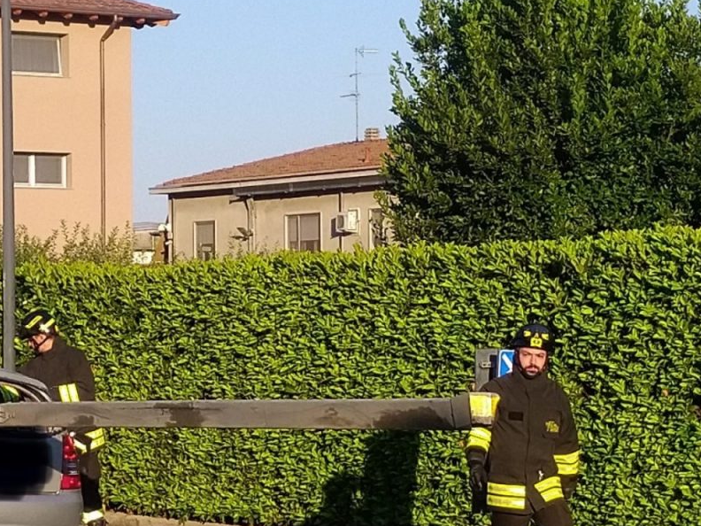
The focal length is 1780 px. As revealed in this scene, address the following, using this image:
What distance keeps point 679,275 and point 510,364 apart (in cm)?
156

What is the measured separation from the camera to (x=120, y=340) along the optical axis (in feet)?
57.5

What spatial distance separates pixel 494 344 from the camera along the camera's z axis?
1414cm

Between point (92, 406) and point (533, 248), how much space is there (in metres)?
3.81

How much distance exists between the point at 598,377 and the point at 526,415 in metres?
2.60

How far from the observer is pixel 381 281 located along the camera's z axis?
15.0 metres

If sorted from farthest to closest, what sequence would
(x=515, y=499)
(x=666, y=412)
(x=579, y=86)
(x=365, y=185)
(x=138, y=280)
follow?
(x=365, y=185) → (x=579, y=86) → (x=138, y=280) → (x=666, y=412) → (x=515, y=499)

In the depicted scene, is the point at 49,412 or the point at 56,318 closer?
the point at 49,412

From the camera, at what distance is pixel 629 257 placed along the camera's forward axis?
522 inches

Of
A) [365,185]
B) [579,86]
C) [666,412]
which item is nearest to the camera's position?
[666,412]

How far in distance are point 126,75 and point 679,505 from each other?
29.4 m

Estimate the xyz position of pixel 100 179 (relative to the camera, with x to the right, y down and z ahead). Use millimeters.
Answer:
(-5734, -1919, 40550)

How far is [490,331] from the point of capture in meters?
14.1

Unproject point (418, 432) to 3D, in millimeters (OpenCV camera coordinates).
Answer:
(553, 1388, 14575)

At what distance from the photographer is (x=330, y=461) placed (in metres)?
15.4

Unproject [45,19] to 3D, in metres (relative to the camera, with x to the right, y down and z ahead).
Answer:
(-6.75, -5.40, 39.07)

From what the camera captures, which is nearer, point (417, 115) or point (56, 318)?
point (56, 318)

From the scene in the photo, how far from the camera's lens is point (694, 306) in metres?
12.9

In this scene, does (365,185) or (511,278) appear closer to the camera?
(511,278)

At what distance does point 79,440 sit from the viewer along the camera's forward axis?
1393cm

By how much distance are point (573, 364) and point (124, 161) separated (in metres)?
28.3

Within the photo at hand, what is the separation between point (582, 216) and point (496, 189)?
4.06ft

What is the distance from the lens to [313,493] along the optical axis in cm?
1559
